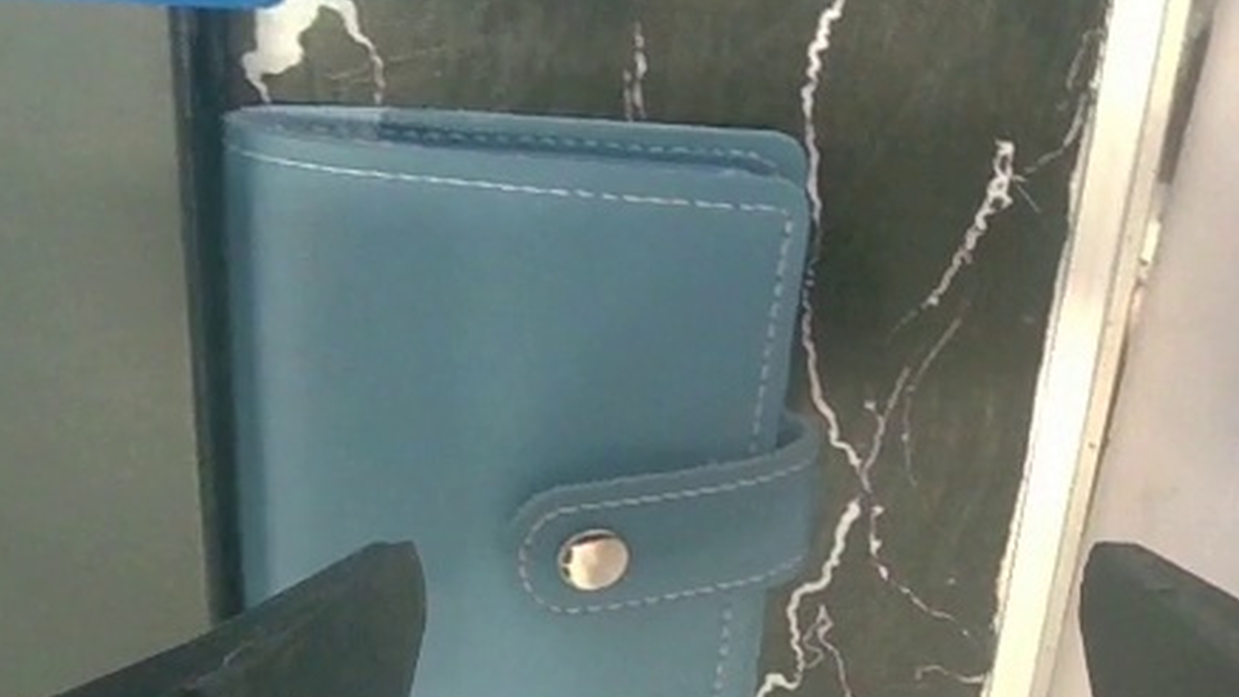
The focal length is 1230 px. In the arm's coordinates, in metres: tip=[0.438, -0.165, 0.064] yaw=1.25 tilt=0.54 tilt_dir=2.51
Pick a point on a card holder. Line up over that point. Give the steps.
Card holder: at (511, 426)
Where the gripper would land: (718, 487)
Offset right in the picture: about -0.028 m
Offset up in the picture: about 0.011 m
Picture right, in the arm's axes = (cos(yaw), sin(yaw)) = (cos(1.25), sin(1.25)) = (0.315, 0.949)
Picture up, in the arm's axes = (-sin(yaw), cos(yaw)) = (-0.949, 0.315)
Move = offset right * picture right + offset up * picture up = -0.028 * (0.315, 0.949) + 0.011 * (-0.949, 0.315) = (-0.019, -0.023) m
Goal = tip + move = (0.438, -0.165) + (-0.019, -0.023) = (0.419, -0.188) m
Distance to move = sqrt((-0.019)^2 + (-0.023)^2) = 0.030 m
Already lined up (within 0.02 m)? 0.030 >= 0.02, so no
